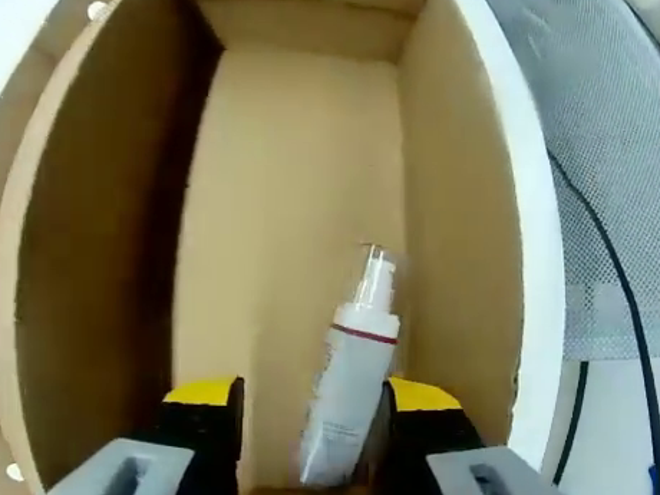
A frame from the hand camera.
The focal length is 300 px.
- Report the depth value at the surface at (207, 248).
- The surface at (207, 248) sits about 149 mm away.
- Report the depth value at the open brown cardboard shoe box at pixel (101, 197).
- The open brown cardboard shoe box at pixel (101, 197) sits about 99 mm away.
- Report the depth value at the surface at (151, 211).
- The surface at (151, 211) sits about 140 mm away.
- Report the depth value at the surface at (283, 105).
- The surface at (283, 105) sits about 169 mm away.
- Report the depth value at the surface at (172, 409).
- The surface at (172, 409) sits about 72 mm away.
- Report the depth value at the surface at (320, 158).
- The surface at (320, 158) sits about 166 mm away.
